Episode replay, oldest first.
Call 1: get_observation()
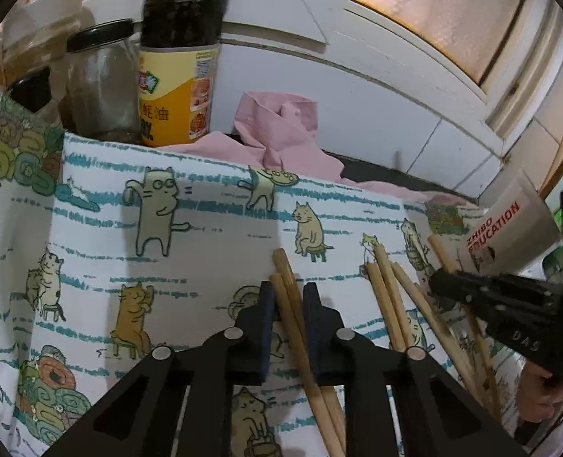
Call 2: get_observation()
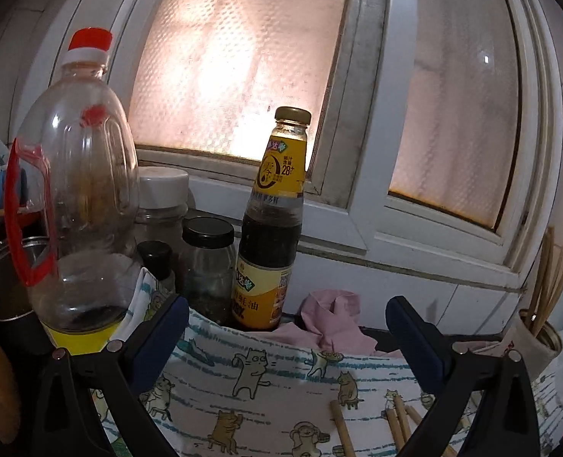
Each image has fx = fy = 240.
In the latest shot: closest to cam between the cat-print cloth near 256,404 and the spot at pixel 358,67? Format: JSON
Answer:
{"estimate": "cat-print cloth near 256,404"}
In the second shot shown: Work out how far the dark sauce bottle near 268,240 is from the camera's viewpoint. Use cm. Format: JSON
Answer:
{"estimate_cm": 21.3}
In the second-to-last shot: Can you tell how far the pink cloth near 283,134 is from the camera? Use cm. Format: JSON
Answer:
{"estimate_cm": 17.0}
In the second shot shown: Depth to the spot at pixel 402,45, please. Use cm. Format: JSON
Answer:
{"estimate_cm": 18.3}
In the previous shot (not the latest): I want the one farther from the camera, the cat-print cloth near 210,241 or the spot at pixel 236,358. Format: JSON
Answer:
{"estimate": "cat-print cloth near 210,241"}
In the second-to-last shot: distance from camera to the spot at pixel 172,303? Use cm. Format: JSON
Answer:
{"estimate_cm": 11.1}
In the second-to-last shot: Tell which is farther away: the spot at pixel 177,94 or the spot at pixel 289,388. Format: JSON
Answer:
{"estimate": "spot at pixel 177,94"}
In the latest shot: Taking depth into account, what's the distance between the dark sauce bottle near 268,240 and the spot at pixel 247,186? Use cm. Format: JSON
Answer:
{"estimate_cm": 9.6}
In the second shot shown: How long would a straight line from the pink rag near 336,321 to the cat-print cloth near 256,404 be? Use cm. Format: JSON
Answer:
{"estimate_cm": 12.5}
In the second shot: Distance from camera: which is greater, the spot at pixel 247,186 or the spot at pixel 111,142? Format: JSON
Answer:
{"estimate": "spot at pixel 247,186"}
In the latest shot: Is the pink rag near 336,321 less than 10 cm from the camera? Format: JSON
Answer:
{"estimate": false}
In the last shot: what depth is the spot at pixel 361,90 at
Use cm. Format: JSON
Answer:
{"estimate_cm": 22.5}
